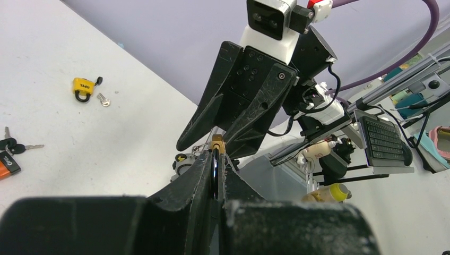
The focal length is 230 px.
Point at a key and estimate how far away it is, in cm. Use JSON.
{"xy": [17, 150], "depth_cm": 45.9}
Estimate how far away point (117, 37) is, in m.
0.83
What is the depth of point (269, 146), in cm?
60.6
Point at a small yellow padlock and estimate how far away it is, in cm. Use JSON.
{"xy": [83, 85], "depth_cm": 60.0}
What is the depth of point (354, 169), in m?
1.78
